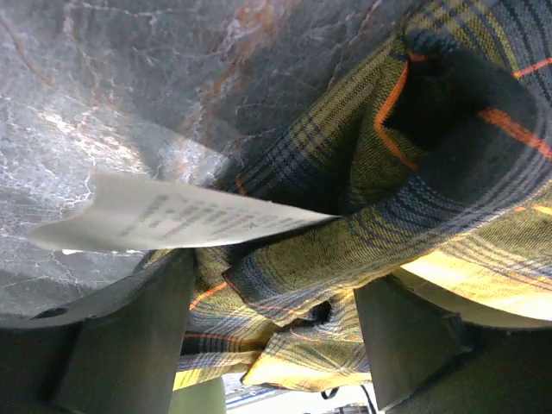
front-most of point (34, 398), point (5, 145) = point (34, 398)
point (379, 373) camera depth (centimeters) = 11
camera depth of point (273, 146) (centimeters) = 11
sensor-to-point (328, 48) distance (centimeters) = 9
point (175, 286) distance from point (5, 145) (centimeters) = 7
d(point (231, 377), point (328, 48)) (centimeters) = 41
